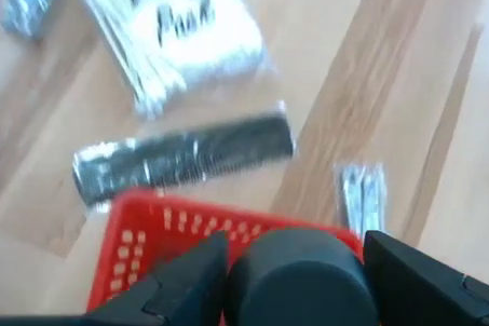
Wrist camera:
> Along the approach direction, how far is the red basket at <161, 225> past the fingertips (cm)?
That'd be 4 cm.
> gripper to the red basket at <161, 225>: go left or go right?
Left, as far as I can tell.
